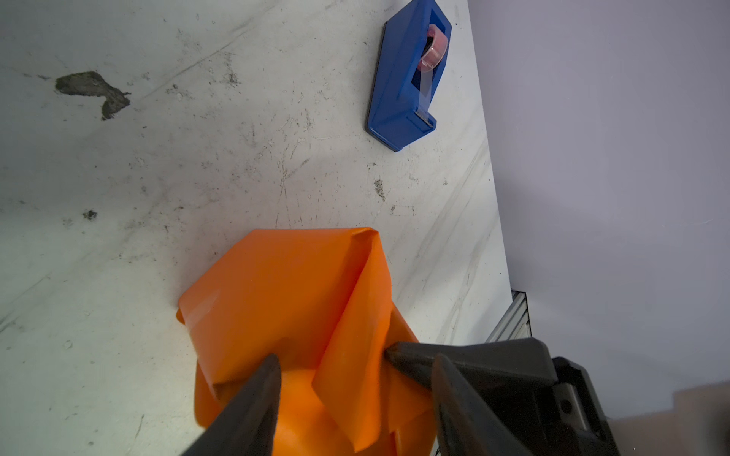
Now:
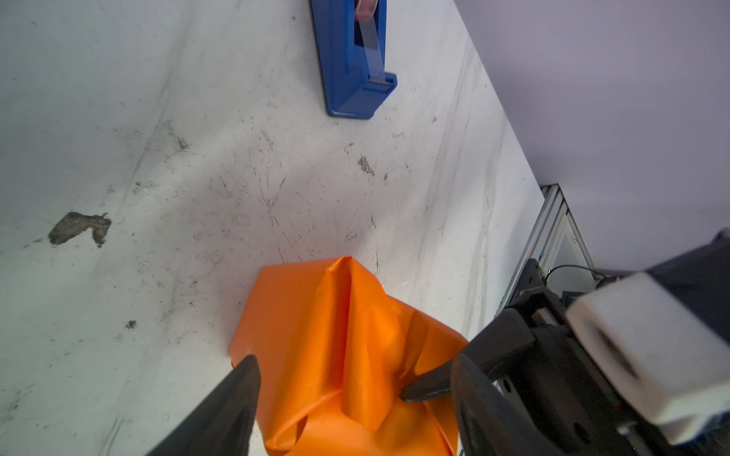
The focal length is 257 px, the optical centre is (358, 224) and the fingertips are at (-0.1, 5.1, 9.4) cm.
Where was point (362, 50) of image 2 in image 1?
[415, 89]
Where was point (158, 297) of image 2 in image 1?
[135, 202]
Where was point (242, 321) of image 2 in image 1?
[209, 273]
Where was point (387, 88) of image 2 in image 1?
[426, 128]
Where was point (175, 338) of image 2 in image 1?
[128, 255]
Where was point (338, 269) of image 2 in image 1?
[359, 238]
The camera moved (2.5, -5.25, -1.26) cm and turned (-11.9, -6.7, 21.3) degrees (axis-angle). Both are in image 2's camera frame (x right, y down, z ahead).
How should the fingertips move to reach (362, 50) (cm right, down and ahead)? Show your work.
Same point in image 1: (415, 89)
Lens distortion: small
With the camera's turn undone = (415, 89) rotated by (11.9, 6.7, -21.3) degrees = (384, -13)
Shift in y = -13 − 50 = -63 px
Pixels from centre = -13 − 224 = -237 px
Depth = (focal length × move down − pixels from centre × move ahead) ÷ shift = (257 × (-5.25) − (-237) × (-1.26)) ÷ (-63) = (-1349.25 − 298.62) ÷ (-63) = -1647.87 ÷ (-63) = 26.2 cm
Right of the camera ≈ 0.4 cm
Down from the camera ≈ -16.6 cm
From the fingertips = (right, down, depth) − fingertips = (0.4, -16.6, 26.2) − (-0.1, 5.1, 9.4) = (0.5, -21.7, 16.8) cm
Between the fingers? no
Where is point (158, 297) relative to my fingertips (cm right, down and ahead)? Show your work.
Same point in image 1: (135, 202)
Lens distortion: small, but non-square pixels can throw off triangulation
Estimated depth ≈ 20.2 cm
Right of the camera ≈ -15.7 cm
Down from the camera ≈ 5.4 cm
From the fingertips = (right, down, depth) − fingertips = (-15.7, 5.4, 20.2) − (-0.1, 5.1, 9.4) = (-15.6, 0.3, 10.8) cm
Between the fingers? no
